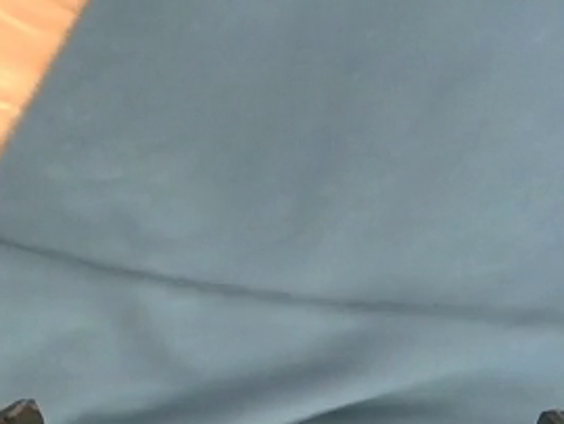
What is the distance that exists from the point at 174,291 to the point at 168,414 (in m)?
0.04

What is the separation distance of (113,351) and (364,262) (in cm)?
8.1

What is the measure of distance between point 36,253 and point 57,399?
0.04 meters

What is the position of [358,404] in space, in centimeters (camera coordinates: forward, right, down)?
(25.9, 2.5, 6.2)

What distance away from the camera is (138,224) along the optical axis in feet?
0.79

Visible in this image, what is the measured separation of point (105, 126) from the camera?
0.23 meters

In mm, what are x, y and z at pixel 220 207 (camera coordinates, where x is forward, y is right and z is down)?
(243, -18, -1)

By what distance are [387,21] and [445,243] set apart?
0.07m

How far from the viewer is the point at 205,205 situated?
24.2 cm

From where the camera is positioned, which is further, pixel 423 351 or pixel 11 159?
pixel 423 351

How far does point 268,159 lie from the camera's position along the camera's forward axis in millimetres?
243

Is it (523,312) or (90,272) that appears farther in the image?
(523,312)

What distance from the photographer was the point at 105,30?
230 millimetres

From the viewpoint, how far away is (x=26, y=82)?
230mm

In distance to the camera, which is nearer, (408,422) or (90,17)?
(90,17)

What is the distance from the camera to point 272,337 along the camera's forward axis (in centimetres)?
25.2

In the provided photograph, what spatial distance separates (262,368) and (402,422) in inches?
2.01

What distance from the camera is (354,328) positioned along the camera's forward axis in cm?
25.5

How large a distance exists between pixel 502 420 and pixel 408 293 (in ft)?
0.19

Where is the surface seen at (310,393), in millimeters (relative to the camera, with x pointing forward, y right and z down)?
(256, 9, 58)

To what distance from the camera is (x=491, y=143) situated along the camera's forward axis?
0.25 metres
